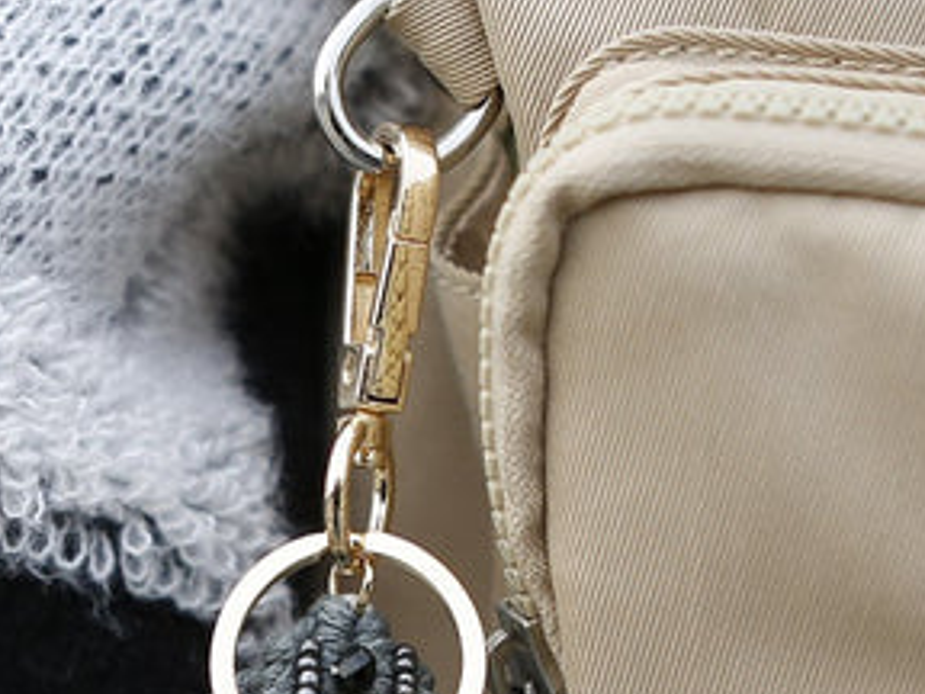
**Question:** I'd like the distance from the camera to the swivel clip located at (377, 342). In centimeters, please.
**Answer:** 39.8 centimeters.

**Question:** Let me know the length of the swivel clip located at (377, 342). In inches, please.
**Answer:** 2.0 inches.

